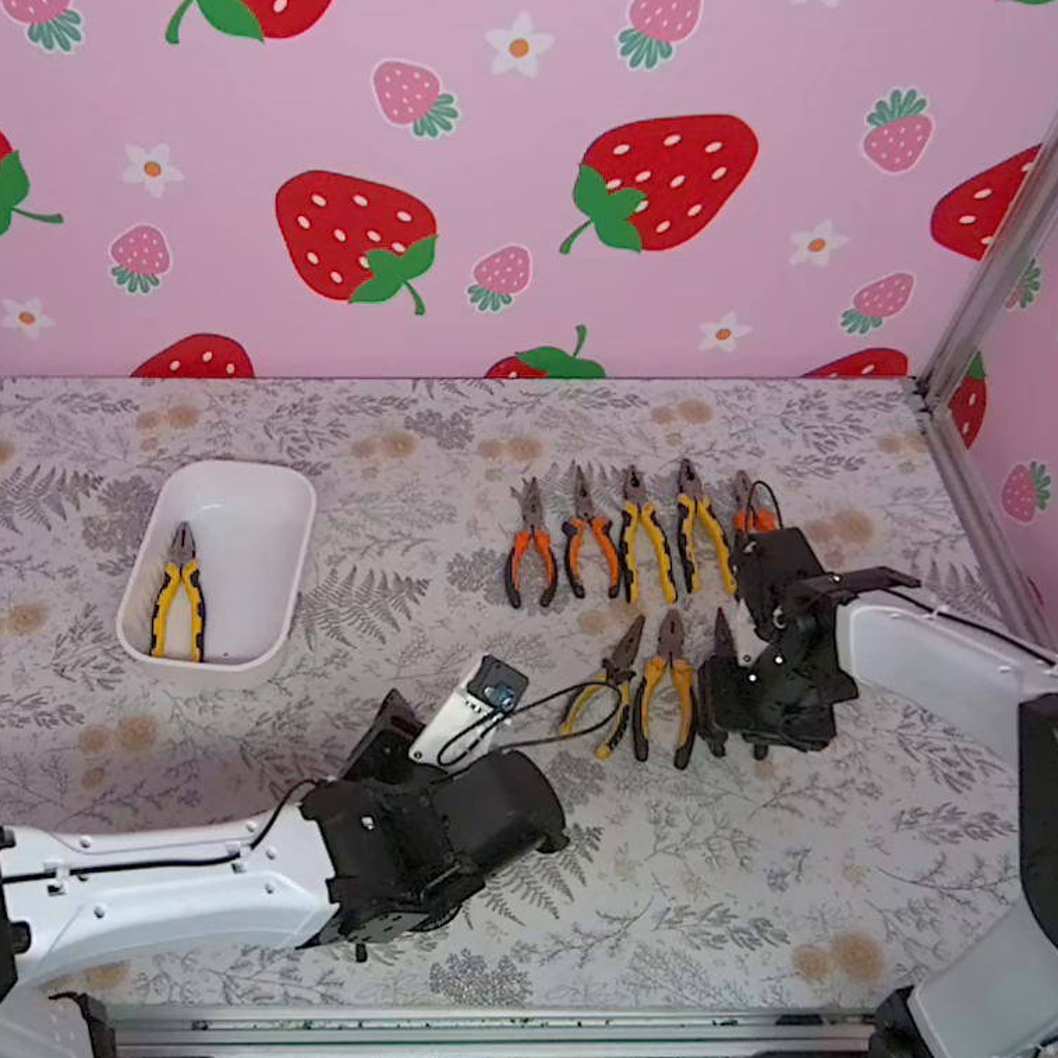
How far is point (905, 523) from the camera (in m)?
1.109
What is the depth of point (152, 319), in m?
1.188
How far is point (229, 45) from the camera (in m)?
0.956
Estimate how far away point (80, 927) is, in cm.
45.4
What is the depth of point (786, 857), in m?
0.878
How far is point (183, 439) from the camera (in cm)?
118.6
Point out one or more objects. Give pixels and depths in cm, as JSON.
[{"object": "orange black pliers in box", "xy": [572, 531], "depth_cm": 108.8}, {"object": "white plastic storage box", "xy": [251, 523], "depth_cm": 109.1}, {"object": "yellow black combination pliers", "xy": [183, 569], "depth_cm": 104.5}]
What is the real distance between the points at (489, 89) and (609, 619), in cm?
53.6
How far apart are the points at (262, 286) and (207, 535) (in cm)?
29.7
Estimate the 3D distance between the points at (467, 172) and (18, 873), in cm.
81.8
